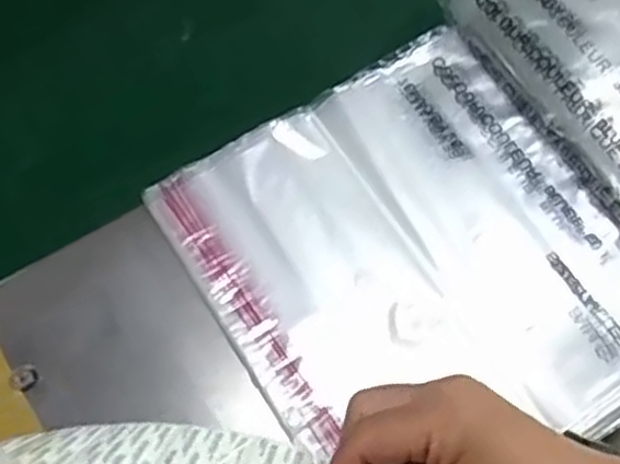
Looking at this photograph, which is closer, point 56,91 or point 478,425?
point 478,425

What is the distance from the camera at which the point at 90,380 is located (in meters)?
0.48

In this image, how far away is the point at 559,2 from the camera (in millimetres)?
498

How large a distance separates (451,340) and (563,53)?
195mm

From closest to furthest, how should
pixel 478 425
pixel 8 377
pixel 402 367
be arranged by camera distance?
pixel 478 425
pixel 402 367
pixel 8 377

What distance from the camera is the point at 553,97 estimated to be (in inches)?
19.34

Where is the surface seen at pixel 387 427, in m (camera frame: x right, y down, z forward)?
(0.030, 0.076, 0.304)

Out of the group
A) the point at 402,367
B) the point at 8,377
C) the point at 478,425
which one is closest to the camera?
the point at 478,425

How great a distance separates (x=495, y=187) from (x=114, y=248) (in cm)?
23.3

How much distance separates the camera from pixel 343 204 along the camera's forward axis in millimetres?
496

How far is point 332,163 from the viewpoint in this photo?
1.670ft

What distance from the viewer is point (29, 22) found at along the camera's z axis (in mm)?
604

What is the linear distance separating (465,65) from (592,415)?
245mm

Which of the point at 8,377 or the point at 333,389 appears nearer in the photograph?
the point at 333,389

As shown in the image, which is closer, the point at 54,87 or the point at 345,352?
the point at 345,352

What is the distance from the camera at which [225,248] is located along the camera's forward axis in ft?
1.59

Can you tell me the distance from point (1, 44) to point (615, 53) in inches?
16.06

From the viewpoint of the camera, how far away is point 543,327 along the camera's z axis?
44.9cm

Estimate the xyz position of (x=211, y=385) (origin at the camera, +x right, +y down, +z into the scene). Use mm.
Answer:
(-53, 87, 458)

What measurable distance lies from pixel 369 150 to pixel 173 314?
0.510ft

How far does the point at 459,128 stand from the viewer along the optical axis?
0.51 metres

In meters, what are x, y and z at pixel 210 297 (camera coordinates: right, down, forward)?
(-0.055, 0.039, 0.476)

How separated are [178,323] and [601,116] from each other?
0.924 feet
